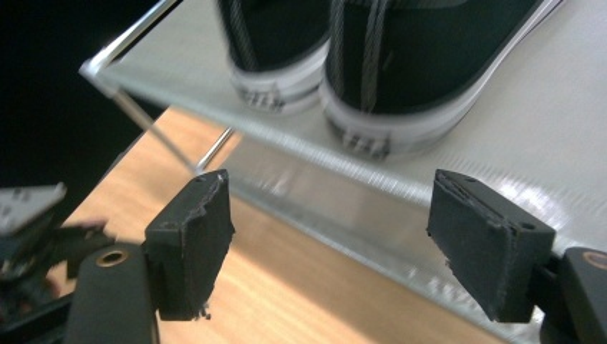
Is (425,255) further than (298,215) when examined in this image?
No

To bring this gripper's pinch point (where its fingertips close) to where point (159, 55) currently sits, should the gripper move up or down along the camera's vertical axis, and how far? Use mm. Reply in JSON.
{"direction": "up", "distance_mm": 110}

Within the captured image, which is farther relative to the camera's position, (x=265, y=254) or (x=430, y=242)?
(x=265, y=254)

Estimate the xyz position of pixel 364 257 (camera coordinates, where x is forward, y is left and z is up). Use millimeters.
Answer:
(319, -63, -88)

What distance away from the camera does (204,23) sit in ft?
0.937

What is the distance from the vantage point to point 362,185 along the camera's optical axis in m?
0.366

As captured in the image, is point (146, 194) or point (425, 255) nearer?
point (425, 255)

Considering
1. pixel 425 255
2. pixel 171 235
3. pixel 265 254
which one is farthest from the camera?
pixel 265 254

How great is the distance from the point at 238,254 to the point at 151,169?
225 mm

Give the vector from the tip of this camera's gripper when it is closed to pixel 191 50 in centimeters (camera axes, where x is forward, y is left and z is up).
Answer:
(15.3, 10.4, 11.0)

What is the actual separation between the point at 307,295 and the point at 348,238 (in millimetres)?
73

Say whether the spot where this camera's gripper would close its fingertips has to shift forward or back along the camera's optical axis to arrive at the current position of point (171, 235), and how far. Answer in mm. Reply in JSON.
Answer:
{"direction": "back", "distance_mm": 47}

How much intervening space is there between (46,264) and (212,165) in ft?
0.722

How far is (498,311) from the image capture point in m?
0.071

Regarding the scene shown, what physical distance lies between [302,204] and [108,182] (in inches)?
13.44

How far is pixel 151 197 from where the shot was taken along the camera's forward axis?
456 millimetres

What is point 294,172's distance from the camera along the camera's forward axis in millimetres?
402

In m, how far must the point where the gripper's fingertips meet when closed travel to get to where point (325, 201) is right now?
0.257

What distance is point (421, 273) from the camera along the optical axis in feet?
0.973

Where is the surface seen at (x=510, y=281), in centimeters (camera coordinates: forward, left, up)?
(6.9, -4.6, -2.4)

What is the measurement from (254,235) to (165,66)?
0.208m

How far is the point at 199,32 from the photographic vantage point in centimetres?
27.9

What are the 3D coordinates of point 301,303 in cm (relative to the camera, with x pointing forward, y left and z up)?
(31.7, 0.2, -13.4)

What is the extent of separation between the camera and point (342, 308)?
0.993ft

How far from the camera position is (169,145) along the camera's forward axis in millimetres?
397

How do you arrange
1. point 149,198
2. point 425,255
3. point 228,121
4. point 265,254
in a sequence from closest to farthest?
point 228,121
point 425,255
point 265,254
point 149,198

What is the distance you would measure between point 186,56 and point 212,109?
3.49 inches
